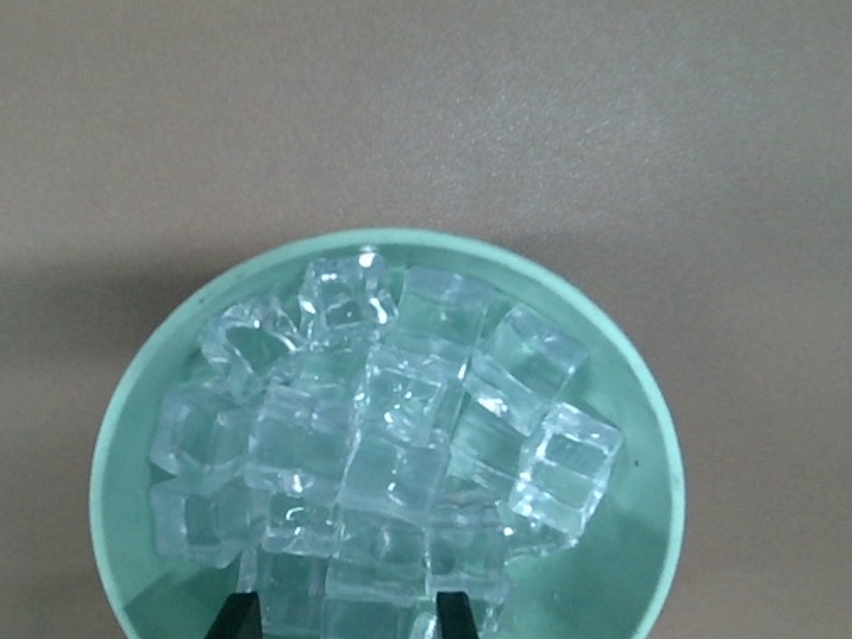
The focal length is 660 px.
Q: is the ice located at x=387, y=455 left of the jaws
Don't guess: give n/a if it isn't shown.
A: nope
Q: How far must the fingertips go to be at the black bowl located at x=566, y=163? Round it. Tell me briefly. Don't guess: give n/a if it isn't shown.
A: n/a
Q: does the gripper need to shift right to line up with the green bowl located at x=639, y=538
Don't guess: give n/a if it isn't shown.
A: yep
